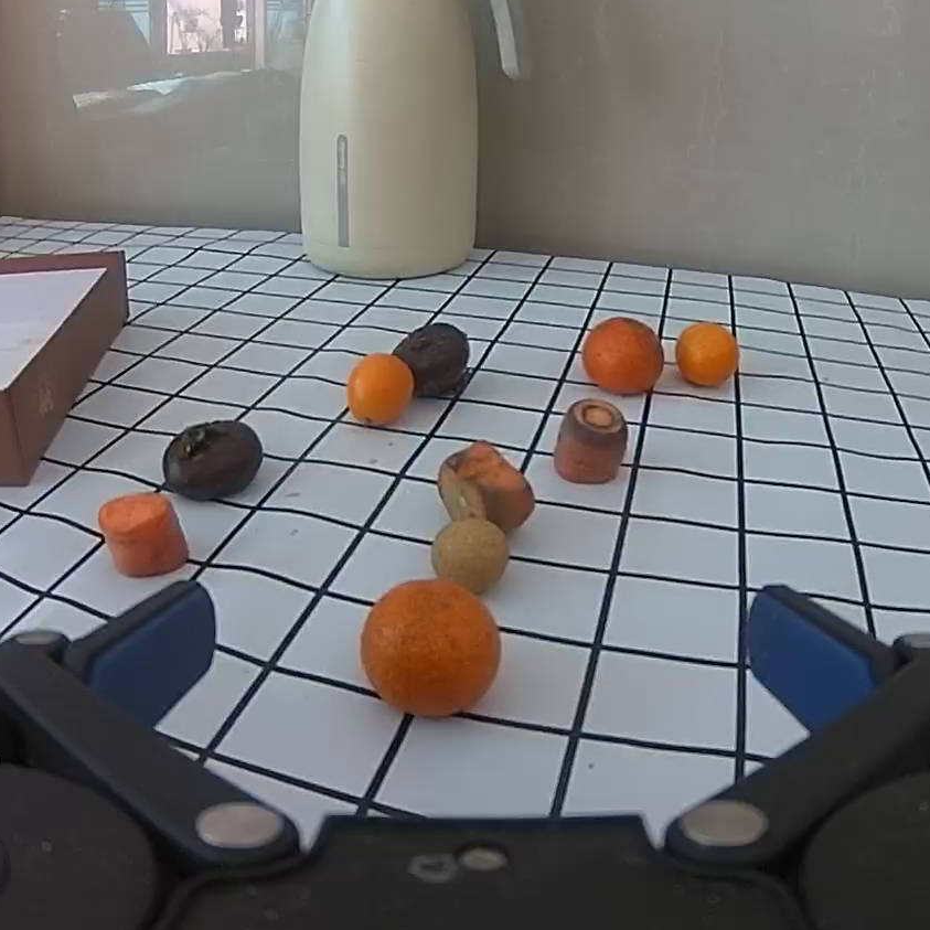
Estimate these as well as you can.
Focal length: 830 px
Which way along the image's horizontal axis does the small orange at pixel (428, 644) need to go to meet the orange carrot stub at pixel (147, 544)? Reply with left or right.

left

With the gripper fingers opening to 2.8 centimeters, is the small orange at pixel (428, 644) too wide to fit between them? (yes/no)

yes

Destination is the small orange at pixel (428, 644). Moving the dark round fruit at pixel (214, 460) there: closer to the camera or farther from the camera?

closer

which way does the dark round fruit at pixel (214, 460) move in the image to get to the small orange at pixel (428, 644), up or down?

down

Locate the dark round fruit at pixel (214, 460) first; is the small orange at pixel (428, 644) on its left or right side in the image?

right

